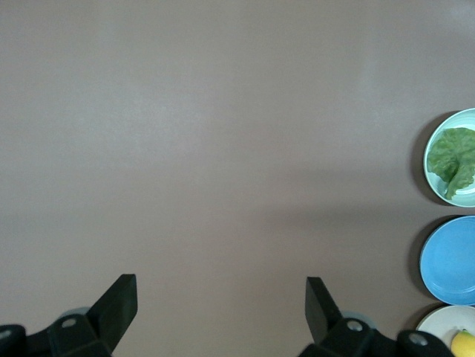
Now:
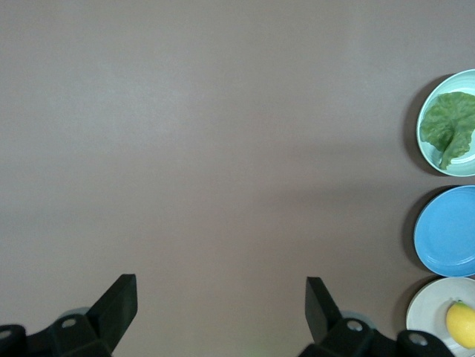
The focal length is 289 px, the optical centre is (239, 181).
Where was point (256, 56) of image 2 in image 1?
[276, 86]
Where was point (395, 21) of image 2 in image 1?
[405, 61]
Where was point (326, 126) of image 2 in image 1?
[339, 153]
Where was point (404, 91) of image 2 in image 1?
[413, 124]
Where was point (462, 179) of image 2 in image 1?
[466, 210]
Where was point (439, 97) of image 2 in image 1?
[444, 131]
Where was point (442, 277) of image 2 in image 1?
[447, 304]
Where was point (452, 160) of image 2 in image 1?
[457, 191]
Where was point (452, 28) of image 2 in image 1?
[456, 70]
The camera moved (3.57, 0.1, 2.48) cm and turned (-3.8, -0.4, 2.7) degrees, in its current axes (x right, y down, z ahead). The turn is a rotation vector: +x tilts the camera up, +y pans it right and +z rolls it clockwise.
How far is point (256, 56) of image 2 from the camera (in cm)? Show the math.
In image 1: (276, 86)
Lens distortion: small
Without the rotation = (276, 86) rotated by (3.8, 0.4, -2.7) degrees = (274, 62)
Disparity in x = 274 - 256 = 18 px
Pixels from centre = 274 - 239 = 35 px
Depth = (focal length · move right - pixels from centre · move ahead) / disparity = (289 · 3.57 - 35 · 2.48) / 18 = (1031.73 - 86.8) / 18 = 944.93 / 18 = 52.5 cm
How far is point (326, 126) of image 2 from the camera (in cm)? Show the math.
In image 1: (339, 153)
Lens distortion: small
Without the rotation = (339, 153) rotated by (3.8, 0.4, -2.7) degrees = (340, 129)
Disparity in x = 340 - 326 = 14 px
Pixels from centre = 340 - 239 = 101 px
Depth = (focal length · move right - pixels from centre · move ahead) / disparity = (289 · 3.57 - 101 · 2.48) / 14 = (1031.73 - 250.48) / 14 = 781.25 / 14 = 55.8 cm
